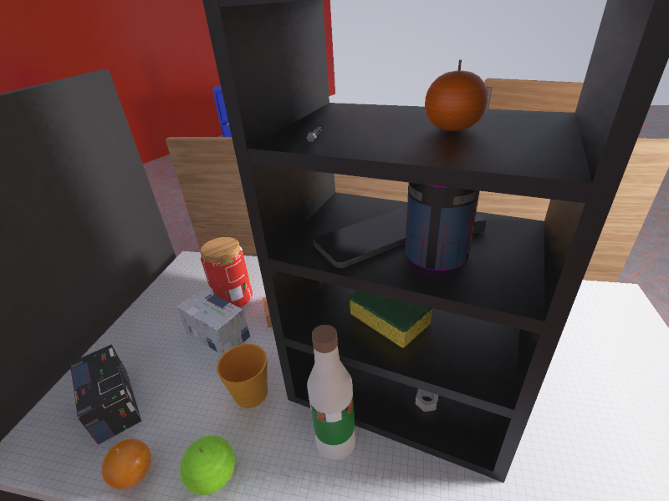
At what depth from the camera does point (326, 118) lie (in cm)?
46.8

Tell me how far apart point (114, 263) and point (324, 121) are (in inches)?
26.28

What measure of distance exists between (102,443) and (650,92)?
782 millimetres

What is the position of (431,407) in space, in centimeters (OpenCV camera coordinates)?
(15.0, 24.5, 58.5)

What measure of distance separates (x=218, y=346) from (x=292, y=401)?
185 mm

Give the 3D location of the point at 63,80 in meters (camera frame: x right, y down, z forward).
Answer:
(-0.514, -0.324, 0.717)

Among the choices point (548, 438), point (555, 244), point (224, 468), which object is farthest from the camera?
point (548, 438)

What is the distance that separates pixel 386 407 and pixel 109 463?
1.313 feet

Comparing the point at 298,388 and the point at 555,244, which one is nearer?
the point at 555,244

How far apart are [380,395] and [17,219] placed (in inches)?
27.04

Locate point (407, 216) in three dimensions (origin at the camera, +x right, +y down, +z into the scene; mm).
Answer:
(82, -38, 423)

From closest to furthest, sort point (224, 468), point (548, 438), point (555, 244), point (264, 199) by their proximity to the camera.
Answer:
point (555, 244)
point (264, 199)
point (224, 468)
point (548, 438)

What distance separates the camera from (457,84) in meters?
0.358

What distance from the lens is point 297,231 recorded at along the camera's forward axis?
1.707 feet

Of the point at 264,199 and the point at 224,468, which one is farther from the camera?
the point at 224,468

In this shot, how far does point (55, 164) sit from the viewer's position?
711 mm

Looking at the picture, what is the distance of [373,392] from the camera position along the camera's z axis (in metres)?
0.624

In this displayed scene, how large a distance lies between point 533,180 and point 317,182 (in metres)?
0.320

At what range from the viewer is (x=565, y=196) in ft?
0.947

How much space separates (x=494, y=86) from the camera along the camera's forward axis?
1.565 m

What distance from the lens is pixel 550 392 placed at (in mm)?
623

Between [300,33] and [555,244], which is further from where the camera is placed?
[300,33]

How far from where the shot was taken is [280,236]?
486 mm
